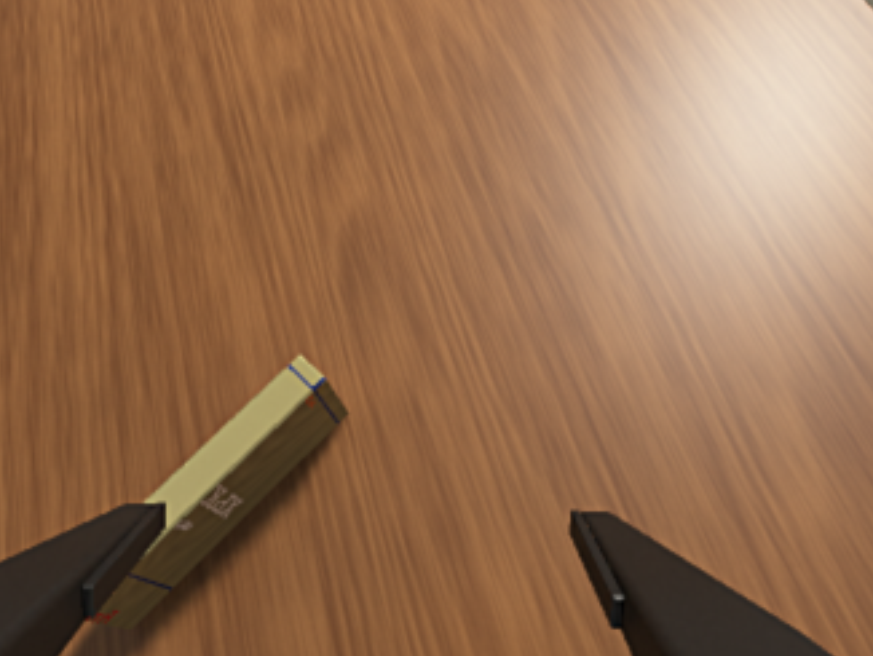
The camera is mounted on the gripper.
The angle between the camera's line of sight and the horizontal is 63°.
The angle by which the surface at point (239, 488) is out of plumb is 0°.
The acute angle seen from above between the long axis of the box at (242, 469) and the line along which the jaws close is 46°.
